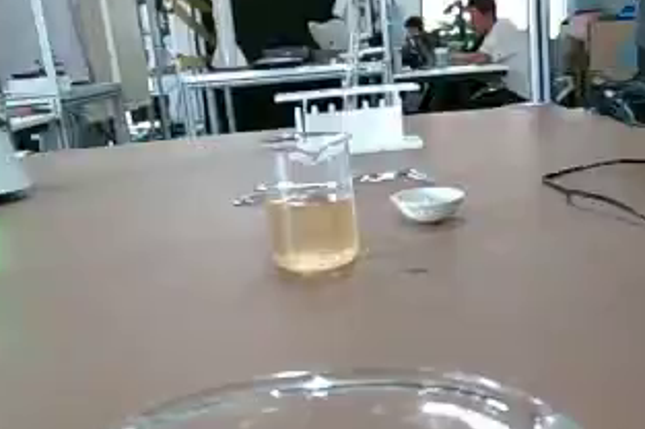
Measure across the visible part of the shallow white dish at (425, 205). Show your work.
Actual size ~ 5.9 cm
Edge pixels: (396, 205), (460, 205)
Size in the image = 460 - 396 = 64 px
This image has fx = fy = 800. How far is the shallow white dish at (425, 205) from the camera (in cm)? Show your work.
Depth = focal length * actual size / size in the image = 800 * 5.9 / 64 = 73.8 cm
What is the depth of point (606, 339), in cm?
45.1
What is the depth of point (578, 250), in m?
0.63
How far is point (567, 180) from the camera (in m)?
0.92
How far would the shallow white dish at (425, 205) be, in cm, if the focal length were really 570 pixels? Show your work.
Depth = focal length * actual size / size in the image = 570 * 5.9 / 64 = 52.5 cm
